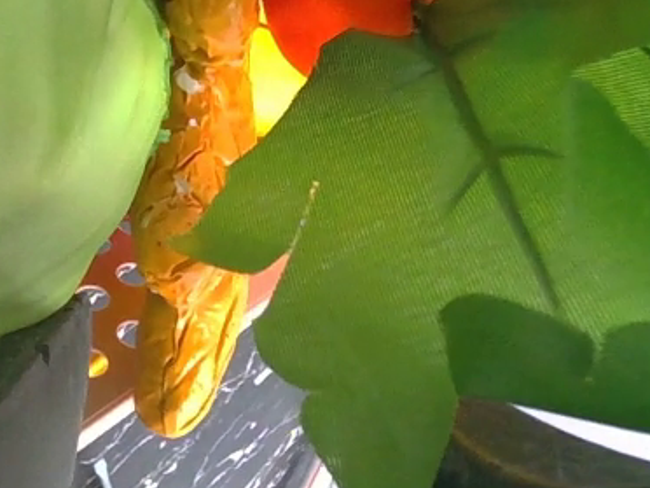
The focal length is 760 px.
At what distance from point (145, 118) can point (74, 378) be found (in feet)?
0.167

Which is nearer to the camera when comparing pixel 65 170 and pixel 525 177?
pixel 525 177

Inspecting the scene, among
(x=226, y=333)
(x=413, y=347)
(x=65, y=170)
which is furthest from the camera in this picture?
(x=226, y=333)

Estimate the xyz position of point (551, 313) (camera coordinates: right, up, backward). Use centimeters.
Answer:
(2.0, -0.6, -7.1)

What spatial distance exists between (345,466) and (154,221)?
63mm

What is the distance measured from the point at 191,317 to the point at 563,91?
8.5cm

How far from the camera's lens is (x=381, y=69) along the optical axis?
8.4cm

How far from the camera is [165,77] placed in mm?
114

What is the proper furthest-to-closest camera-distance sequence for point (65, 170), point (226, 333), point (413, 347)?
point (226, 333)
point (65, 170)
point (413, 347)

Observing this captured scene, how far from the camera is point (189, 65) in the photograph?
119 millimetres

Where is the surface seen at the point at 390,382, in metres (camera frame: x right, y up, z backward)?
(0.006, -0.013, -0.073)

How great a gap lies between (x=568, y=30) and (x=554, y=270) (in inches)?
0.93

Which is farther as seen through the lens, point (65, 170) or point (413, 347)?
point (65, 170)

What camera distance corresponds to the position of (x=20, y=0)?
3.47 inches

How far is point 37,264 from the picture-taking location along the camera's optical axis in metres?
0.106

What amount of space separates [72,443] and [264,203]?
70 millimetres

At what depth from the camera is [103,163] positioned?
103 millimetres

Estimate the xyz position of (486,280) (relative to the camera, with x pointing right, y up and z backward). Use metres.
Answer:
(0.015, -0.003, -0.073)

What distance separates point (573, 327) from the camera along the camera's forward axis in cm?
7.2

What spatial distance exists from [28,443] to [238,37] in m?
0.070

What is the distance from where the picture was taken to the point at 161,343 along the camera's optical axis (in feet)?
0.469

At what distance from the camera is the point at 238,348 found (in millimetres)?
442

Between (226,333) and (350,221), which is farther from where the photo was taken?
(226,333)
